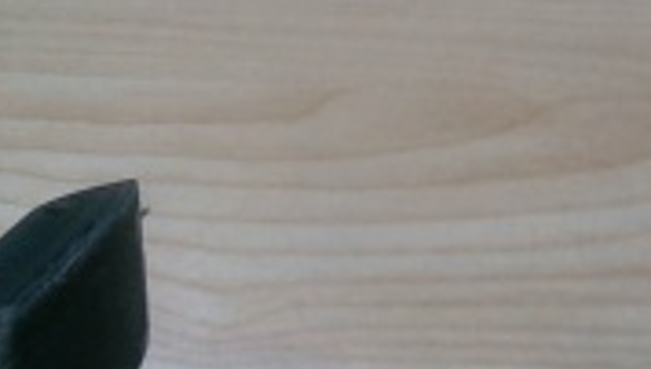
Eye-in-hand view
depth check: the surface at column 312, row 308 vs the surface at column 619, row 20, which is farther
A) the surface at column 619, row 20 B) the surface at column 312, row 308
A
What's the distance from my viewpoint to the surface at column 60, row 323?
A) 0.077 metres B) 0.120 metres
A
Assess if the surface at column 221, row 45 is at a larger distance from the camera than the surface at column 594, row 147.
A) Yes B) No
A
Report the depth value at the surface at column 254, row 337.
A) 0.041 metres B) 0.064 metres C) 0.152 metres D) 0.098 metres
C
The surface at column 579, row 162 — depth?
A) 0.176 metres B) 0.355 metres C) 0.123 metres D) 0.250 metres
A
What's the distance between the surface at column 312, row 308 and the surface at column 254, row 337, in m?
0.013 metres
